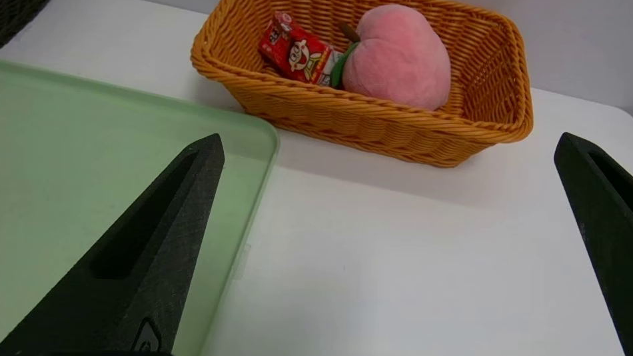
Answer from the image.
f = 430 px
I need the actual distance from the spot at (404, 161) to the orange basket at (387, 130), not the on-screen one.
Around 5.7 cm.

Find the depth of the orange basket at (387, 130).
It's about 37.4 cm away.

Find the distance between the spot at (628, 10) and the spot at (518, 308).
Close to 34.0 cm.

is the spot at (628, 10) further away than 60 cm from cam
Write 1 for yes and 0 for no.
0

Depth to the spot at (518, 308), please.
Estimated at 33.5 cm.

What's the range from the camera to the spot at (404, 161)?
The camera is 42.0 cm from the spot at (404, 161).

How far does the camera sit from the spot at (344, 248)?
The spot at (344, 248) sits about 35.7 cm away.

Report the depth value at the spot at (602, 199).
Maybe 9.0 cm.

